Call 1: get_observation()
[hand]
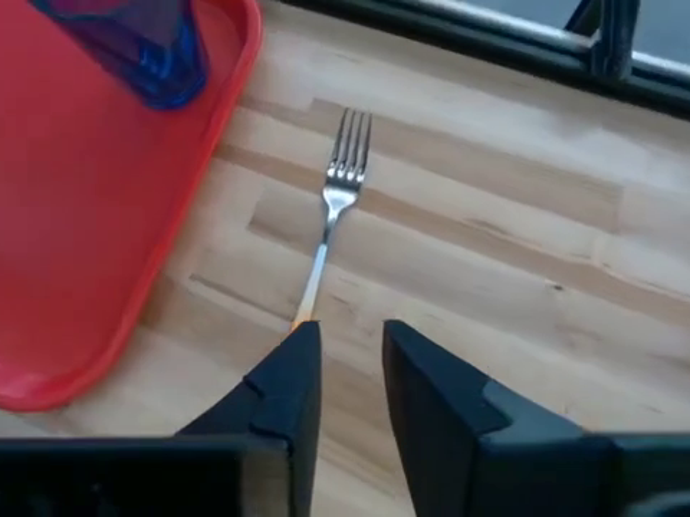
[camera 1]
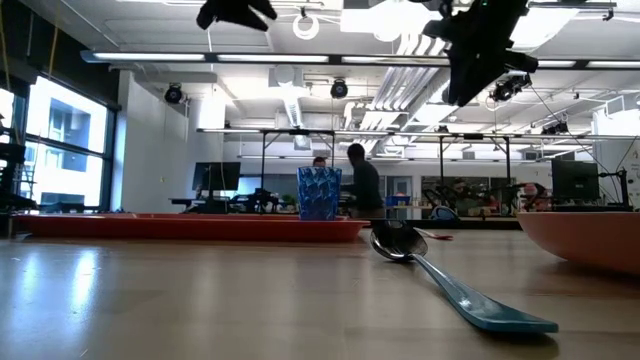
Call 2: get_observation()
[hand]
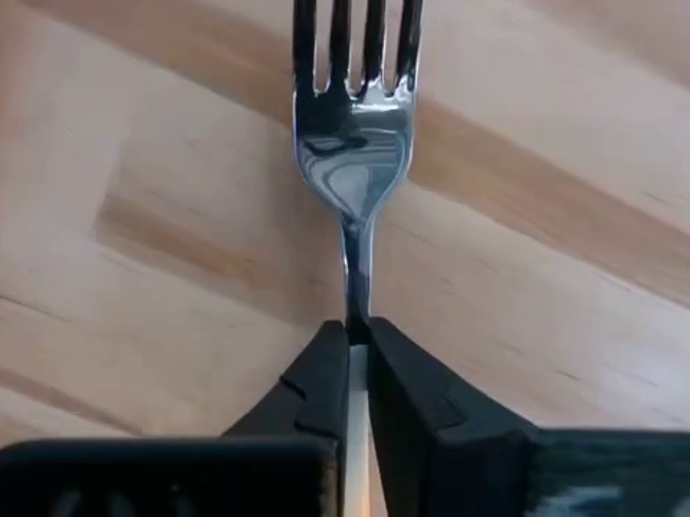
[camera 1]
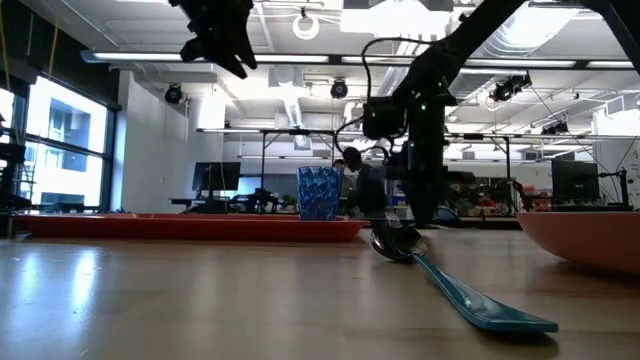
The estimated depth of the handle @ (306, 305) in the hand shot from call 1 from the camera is 31.6 cm.
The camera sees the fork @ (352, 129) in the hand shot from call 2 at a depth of 9.8 cm.
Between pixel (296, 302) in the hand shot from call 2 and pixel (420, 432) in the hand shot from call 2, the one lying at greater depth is pixel (296, 302) in the hand shot from call 2.
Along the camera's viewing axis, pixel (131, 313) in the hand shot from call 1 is 29.4 cm out.
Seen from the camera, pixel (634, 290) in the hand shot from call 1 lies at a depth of 31.4 cm.
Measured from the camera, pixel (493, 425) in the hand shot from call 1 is 6.3 cm away.
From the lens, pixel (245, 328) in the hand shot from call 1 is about 31.3 cm away.
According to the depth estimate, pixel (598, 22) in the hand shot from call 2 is 10.6 cm from the camera.
